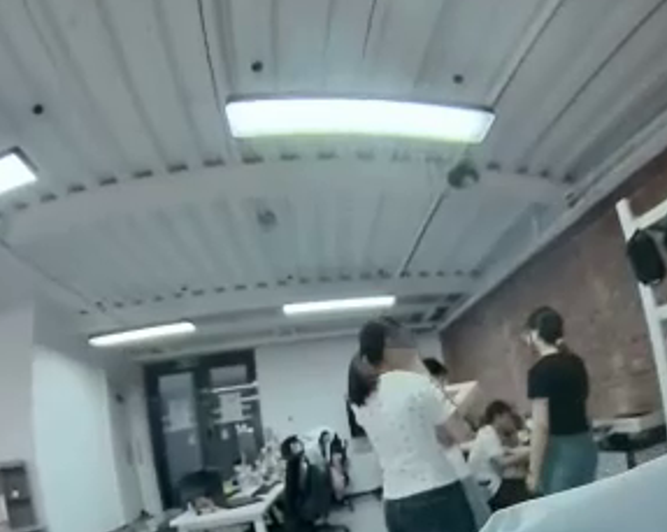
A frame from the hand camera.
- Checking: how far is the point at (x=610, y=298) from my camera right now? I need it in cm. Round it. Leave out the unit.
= 202
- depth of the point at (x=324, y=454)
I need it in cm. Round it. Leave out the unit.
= 331
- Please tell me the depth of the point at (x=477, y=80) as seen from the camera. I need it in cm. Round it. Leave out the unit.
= 187
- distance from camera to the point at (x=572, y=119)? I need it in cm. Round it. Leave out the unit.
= 203
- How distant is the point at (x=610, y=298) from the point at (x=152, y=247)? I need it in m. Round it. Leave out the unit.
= 3.65
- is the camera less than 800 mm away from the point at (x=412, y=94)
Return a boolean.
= False
